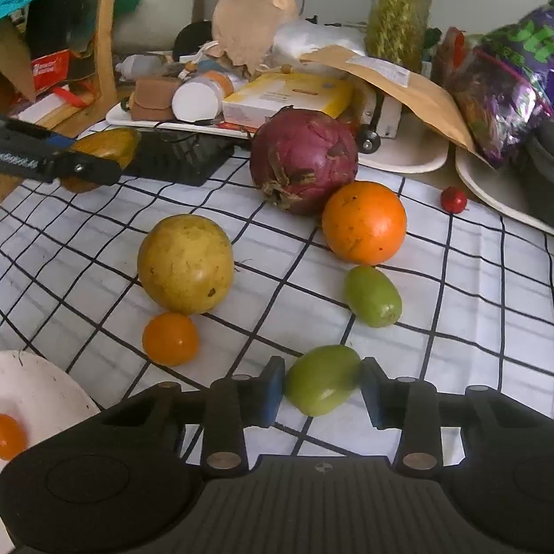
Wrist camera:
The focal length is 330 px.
**Does the green fruit at column 323, row 378 fit in 8 centimetres of space side to side?**
Yes

**From this vantage point, how far off is the round yellow fruit at column 184, row 263? A rough figure will do. Don't use digits.**
Fifteen centimetres

**Determine the distance from the green fruit at column 323, row 378 to the round yellow fruit at column 184, row 263. A rough figure will do. Don't use digits.**
Nine centimetres

**Tell me the distance from the viewpoint to the green fruit at column 323, row 378. A rough figure will do. Don't use digits.**
Fourteen centimetres

